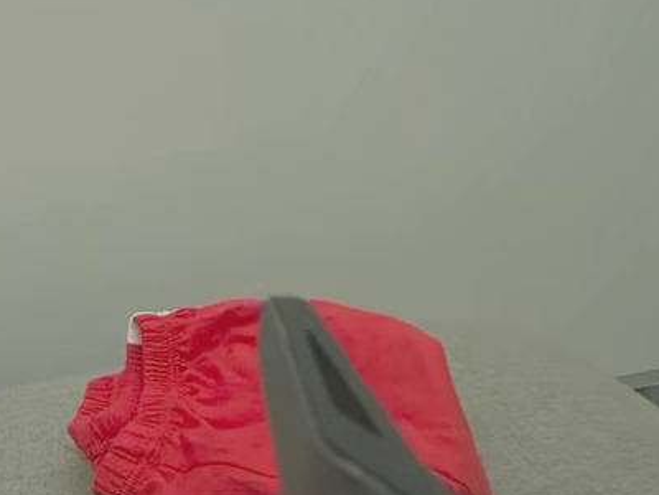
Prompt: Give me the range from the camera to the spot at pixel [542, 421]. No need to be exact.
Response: About 17in from the camera.

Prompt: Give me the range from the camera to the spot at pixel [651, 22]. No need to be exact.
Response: About 33in from the camera.

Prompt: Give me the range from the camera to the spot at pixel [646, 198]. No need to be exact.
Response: About 36in from the camera.

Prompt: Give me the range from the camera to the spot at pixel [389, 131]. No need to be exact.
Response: About 31in from the camera.

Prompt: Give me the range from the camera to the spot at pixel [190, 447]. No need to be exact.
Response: About 13in from the camera.

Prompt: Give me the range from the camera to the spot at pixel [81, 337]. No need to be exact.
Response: About 30in from the camera.

